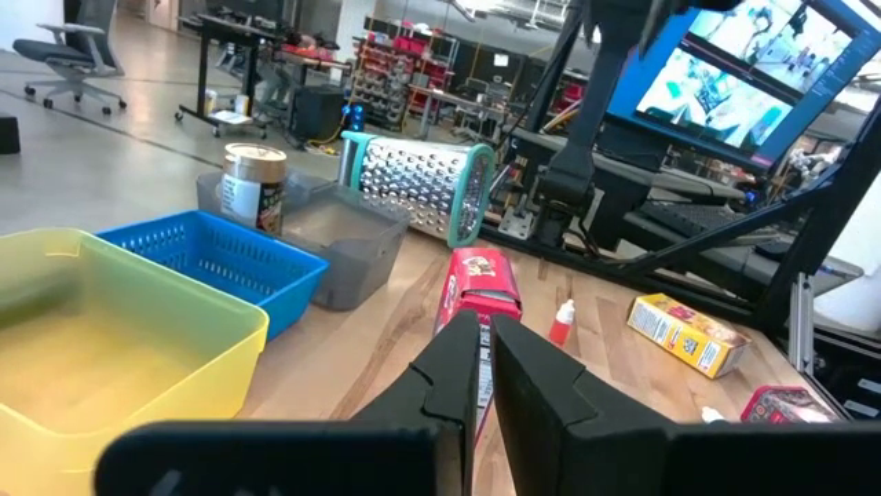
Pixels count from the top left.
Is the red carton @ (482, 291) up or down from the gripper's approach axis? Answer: Down.
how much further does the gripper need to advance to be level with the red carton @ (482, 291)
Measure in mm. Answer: 160 mm.
